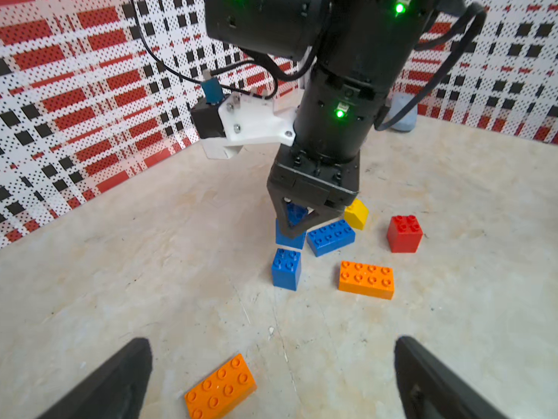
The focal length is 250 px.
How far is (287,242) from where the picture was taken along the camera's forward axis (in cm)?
28.5

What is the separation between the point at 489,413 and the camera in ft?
0.207

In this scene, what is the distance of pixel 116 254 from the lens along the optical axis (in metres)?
0.402

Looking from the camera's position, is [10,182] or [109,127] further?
[109,127]

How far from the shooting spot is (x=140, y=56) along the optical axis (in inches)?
20.43

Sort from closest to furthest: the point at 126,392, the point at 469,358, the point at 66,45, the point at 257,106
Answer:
the point at 126,392, the point at 257,106, the point at 469,358, the point at 66,45

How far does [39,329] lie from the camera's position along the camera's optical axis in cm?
32.0

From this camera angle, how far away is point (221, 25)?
5.26 inches

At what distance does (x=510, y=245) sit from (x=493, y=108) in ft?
1.386

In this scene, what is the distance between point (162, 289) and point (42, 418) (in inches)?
12.44

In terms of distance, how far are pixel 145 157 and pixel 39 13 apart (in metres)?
0.292

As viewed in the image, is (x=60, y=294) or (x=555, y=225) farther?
(x=555, y=225)

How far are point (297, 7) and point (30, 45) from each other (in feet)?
1.677

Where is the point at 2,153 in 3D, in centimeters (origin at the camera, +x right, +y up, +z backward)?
(-47.3, 9.0, -41.5)

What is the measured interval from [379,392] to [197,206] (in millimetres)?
371

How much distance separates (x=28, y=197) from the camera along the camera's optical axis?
467 mm

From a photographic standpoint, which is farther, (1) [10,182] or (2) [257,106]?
(1) [10,182]

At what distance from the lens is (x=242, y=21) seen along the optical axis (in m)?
0.131

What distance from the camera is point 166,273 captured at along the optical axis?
1.208ft

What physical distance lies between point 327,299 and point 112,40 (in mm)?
578

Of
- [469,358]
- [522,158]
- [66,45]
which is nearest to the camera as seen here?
[469,358]

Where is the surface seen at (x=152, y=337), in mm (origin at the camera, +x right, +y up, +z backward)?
(-154, -145, -305)

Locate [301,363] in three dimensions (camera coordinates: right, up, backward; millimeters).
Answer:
(24, -154, -275)
